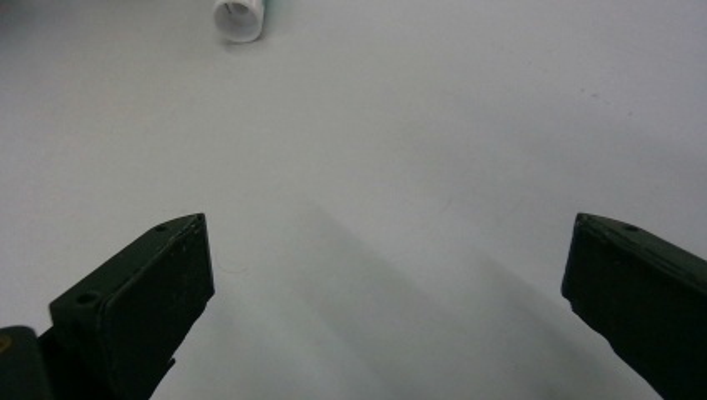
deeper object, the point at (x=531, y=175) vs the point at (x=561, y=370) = The point at (x=531, y=175).
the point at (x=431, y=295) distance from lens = 11.9 centimeters.
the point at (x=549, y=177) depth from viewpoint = 13.5 centimeters.
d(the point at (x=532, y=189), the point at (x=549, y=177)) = 0.8 centimeters.
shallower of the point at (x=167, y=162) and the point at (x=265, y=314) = The point at (x=265, y=314).
